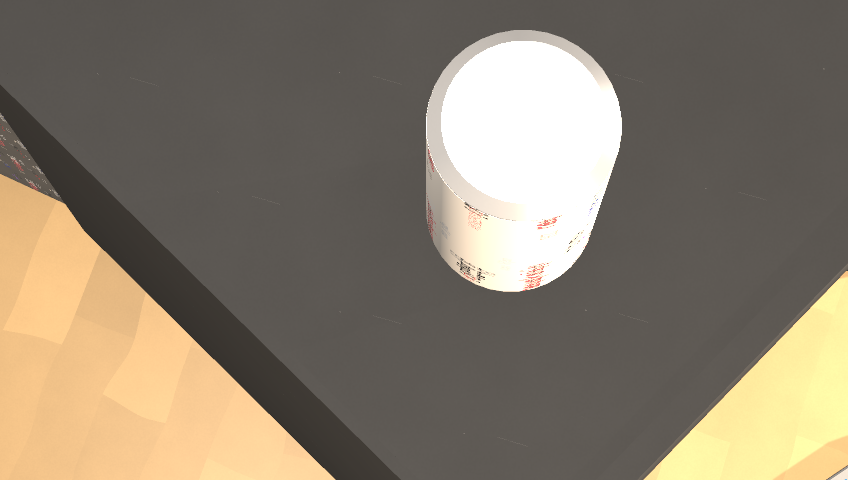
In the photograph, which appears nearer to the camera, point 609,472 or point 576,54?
point 576,54

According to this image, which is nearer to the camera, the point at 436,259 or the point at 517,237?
the point at 517,237

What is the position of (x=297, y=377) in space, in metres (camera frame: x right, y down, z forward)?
(-0.040, 0.043, 0.870)

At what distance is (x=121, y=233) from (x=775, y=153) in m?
0.267

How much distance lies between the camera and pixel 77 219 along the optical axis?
4.048ft

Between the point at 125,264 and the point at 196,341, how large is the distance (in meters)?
0.067

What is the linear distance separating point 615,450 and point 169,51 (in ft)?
0.626

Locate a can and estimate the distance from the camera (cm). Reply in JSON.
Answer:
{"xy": [518, 158], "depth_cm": 74.5}

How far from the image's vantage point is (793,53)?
2.910ft

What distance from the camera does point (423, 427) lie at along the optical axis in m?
0.867

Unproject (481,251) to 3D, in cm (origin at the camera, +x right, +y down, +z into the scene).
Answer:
(1.7, 0.3, 80.7)

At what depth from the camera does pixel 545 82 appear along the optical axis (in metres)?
0.748

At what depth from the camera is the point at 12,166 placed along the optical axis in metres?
1.230

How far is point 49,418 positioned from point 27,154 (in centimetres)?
14.9

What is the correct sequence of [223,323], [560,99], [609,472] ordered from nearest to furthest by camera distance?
[560,99], [609,472], [223,323]

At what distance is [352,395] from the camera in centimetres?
86.9

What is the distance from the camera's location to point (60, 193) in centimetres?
116.3

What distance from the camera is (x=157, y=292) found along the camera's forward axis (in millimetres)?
1178
